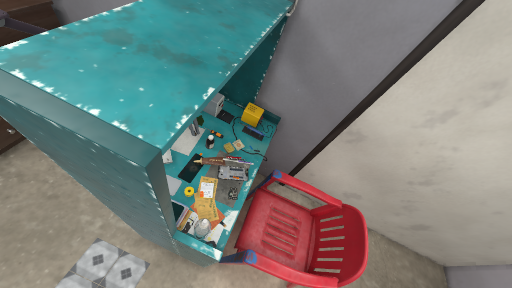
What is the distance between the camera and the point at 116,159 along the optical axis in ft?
0.89

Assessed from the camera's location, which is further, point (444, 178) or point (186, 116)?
point (444, 178)

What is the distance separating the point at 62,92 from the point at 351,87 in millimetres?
1073

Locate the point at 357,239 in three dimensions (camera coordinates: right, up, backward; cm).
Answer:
(54.1, -50.9, -101.4)

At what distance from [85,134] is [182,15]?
39.3 cm

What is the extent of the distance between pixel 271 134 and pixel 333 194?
3.070 ft

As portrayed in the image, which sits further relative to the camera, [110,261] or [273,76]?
[110,261]

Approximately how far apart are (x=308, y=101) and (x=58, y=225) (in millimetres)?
1822

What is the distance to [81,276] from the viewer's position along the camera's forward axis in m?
1.17

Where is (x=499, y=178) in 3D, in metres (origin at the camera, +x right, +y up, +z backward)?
(1.351, -0.191, -1.056)

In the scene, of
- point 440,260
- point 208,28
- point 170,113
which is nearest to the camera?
point 170,113

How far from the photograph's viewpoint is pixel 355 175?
144.8cm

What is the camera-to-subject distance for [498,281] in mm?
1571

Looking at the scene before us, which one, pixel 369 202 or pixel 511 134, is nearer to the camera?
pixel 511 134

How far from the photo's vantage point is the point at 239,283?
1385 mm

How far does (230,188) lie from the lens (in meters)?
0.96

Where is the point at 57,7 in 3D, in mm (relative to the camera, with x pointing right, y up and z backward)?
(-1354, 931, -1298)

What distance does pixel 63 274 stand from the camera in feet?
3.79

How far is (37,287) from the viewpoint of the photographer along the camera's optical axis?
1.10 metres

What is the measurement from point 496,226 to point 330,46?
1.72 metres

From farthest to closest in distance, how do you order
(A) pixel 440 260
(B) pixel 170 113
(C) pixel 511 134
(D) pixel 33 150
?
(A) pixel 440 260 → (D) pixel 33 150 → (C) pixel 511 134 → (B) pixel 170 113

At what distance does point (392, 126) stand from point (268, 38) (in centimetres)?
82.4

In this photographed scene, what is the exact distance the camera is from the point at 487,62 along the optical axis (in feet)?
2.41
